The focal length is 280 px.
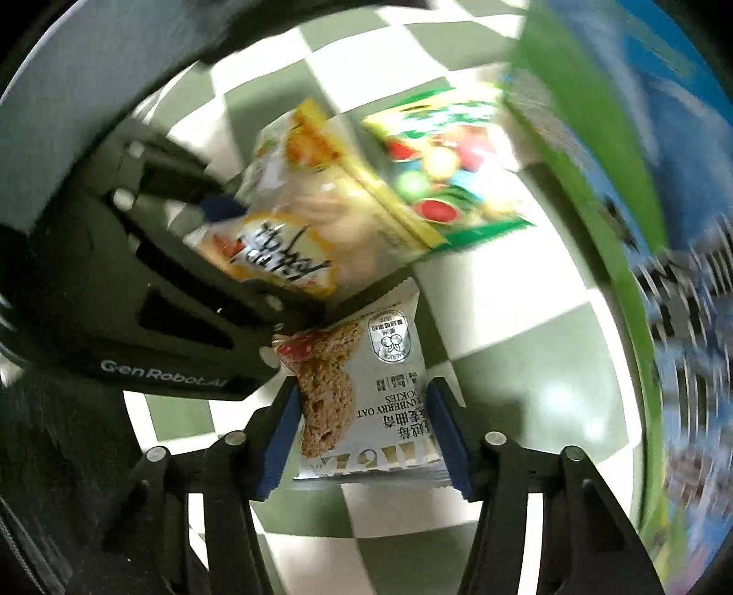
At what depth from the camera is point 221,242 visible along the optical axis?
0.106 metres

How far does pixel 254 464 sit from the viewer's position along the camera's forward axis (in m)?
0.068

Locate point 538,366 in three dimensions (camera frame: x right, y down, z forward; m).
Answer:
(0.081, 0.026, 0.112)

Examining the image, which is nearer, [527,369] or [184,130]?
[527,369]

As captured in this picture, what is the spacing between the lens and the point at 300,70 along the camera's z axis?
0.141 meters

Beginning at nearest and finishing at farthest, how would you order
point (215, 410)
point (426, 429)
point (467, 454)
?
point (467, 454) < point (426, 429) < point (215, 410)

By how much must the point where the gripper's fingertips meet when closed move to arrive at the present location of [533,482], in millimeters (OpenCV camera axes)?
(47, 13, -70)

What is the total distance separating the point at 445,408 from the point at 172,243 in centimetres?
10.2

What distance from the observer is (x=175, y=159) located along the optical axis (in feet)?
0.362

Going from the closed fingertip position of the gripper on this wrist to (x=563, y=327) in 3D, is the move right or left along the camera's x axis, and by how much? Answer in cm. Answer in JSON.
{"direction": "right", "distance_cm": 9.3}

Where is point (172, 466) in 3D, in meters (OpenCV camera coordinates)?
(-0.057, 0.047, 0.061)

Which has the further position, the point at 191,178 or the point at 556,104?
the point at 191,178

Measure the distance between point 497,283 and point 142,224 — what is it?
0.446ft

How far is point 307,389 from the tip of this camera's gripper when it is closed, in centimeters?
3.0

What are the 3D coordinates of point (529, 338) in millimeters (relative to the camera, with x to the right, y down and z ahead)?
(76, 13, 114)

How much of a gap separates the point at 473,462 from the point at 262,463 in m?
0.060

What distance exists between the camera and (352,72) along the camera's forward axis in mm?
136

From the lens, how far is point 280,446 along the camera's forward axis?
0.082 m

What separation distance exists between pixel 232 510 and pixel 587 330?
6.13 inches

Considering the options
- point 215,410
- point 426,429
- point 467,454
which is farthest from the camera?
point 215,410

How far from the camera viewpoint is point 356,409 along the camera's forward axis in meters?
0.107

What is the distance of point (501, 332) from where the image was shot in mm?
116

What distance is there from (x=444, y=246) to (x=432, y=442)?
8.4 cm

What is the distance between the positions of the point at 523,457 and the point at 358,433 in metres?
0.064

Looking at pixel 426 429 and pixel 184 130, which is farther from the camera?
pixel 184 130

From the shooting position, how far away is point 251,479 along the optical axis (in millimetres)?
63
